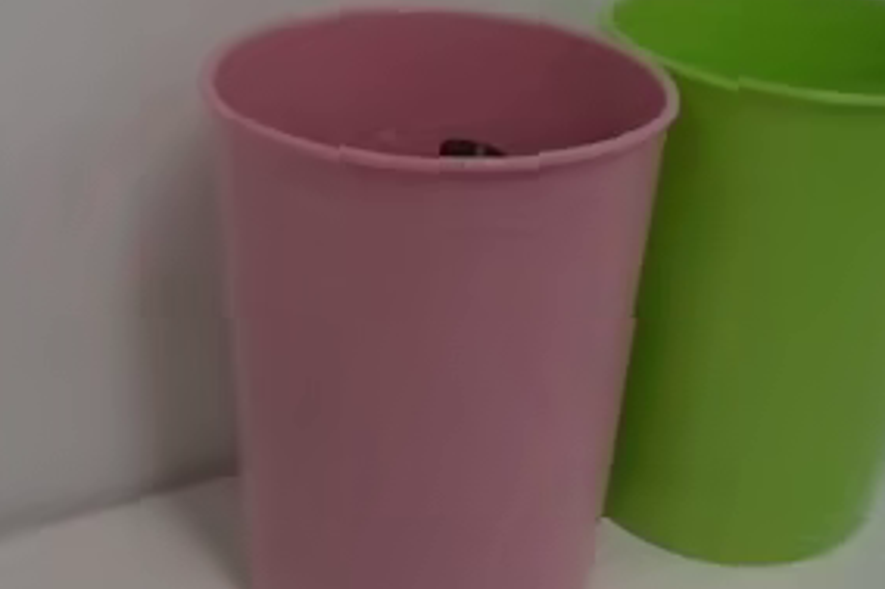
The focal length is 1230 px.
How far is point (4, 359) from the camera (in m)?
0.51
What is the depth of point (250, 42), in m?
0.46
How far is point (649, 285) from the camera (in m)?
0.51
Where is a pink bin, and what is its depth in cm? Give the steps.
Pixel: (428, 403)
Opposite edges: (235, 347), (627, 347)
Apparent size = 627 - 235 = 392 px
Actual size ≈ 14.3 cm
Depth = focal length × actual size / apparent size = 1230 × 14.3 / 392 = 44.9 cm
